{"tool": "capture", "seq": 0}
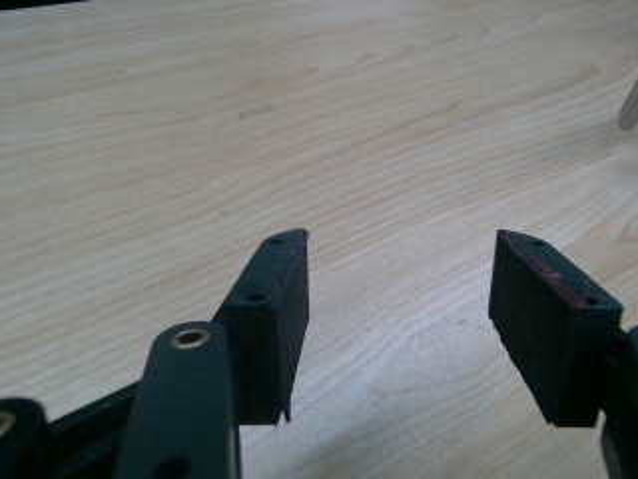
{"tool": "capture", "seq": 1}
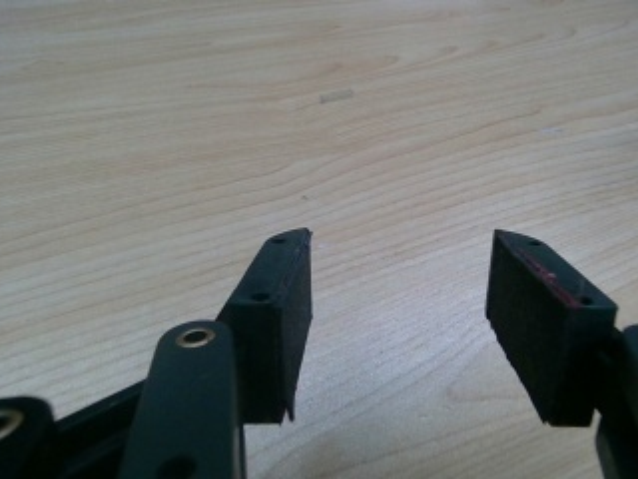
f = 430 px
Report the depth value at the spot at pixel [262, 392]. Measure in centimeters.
Roughly 7.5 centimeters.

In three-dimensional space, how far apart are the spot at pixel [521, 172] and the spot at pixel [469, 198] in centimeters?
Roughly 3.7 centimeters.

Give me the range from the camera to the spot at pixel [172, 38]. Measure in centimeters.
Roughly 31.0 centimeters.

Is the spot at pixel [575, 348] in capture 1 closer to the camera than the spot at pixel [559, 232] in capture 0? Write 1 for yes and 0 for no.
1

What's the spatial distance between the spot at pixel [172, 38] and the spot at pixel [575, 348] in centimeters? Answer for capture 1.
Roughly 32.3 centimeters.

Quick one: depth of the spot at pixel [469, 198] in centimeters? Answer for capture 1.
Roughly 19.5 centimeters.

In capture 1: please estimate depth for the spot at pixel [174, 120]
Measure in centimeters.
Roughly 23.8 centimeters.

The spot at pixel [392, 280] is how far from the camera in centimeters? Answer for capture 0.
Roughly 16.3 centimeters.

